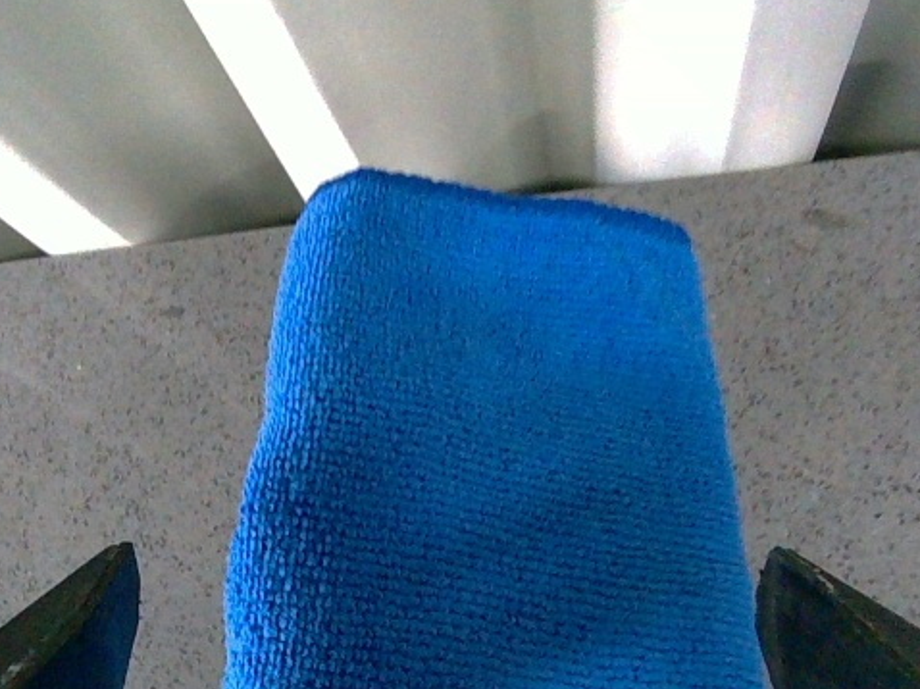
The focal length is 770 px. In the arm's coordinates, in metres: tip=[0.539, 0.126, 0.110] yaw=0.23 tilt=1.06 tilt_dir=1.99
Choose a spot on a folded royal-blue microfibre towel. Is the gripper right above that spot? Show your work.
Folded royal-blue microfibre towel: at (485, 424)
Spot straight below the gripper: (487, 641)
Gap right in the image ≈ 0.003 m
Gap up in the image ≈ 0.042 m
Image right, in the arm's axes = (cos(yaw), sin(yaw)) = (cos(0.23), sin(0.23)) = (0.974, 0.228)
Image up, in the arm's axes = (-sin(yaw), cos(yaw)) = (-0.228, 0.974)
Move = gap right * image right + gap up * image up = 0.003 * (0.974, 0.228) + 0.042 * (-0.228, 0.974) = (-0.007, 0.042) m
Target = tip + move = (0.539, 0.126) + (-0.007, 0.042) = (0.532, 0.168) m
Length of the move = sqrt((-0.007)^2 + 0.042^2) = 0.043 m
Lined up (within 0.02 m)? 0.043 >= 0.02, so no
